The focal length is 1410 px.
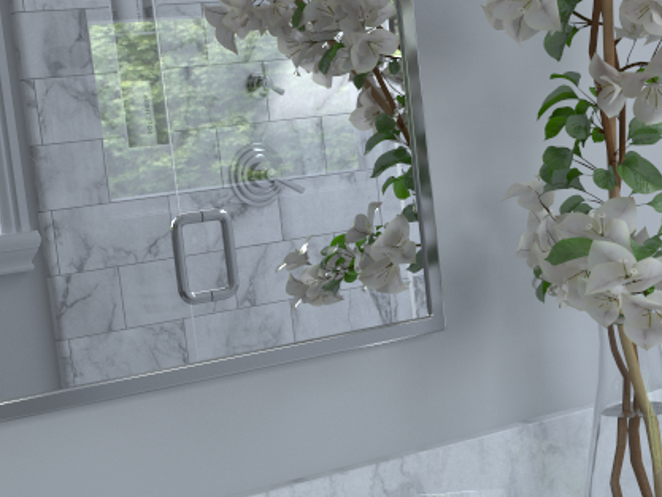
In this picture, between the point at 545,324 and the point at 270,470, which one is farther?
the point at 545,324

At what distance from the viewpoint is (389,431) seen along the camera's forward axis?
1.34 m

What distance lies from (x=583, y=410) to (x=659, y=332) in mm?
358

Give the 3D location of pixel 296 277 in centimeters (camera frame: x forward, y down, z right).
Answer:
(126, 3, -3)

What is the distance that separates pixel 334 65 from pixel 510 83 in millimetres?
223

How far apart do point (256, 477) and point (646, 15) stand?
0.53m

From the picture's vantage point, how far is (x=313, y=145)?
1266 mm

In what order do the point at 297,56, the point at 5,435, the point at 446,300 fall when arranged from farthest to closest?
the point at 446,300, the point at 297,56, the point at 5,435

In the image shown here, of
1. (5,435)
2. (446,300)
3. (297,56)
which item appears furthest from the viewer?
(446,300)

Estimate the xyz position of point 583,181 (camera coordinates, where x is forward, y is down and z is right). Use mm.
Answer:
(1462, -69, 263)

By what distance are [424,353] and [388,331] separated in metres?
0.07

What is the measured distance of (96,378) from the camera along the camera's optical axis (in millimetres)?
1163

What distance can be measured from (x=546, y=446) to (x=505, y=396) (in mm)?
67

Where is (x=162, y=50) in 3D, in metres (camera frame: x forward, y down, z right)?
(1.19, -0.17, -0.14)

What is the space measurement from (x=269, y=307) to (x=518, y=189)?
268mm

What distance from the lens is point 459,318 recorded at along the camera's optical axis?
1.38 metres

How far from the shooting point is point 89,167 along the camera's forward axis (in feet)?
3.80

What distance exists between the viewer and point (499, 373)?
1.41m

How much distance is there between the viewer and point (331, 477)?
4.23 ft

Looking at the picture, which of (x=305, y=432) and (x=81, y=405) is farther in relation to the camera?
(x=305, y=432)

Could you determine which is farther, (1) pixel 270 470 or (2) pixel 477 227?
(2) pixel 477 227

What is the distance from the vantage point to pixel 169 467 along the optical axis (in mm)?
1226

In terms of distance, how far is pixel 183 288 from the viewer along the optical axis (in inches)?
47.3
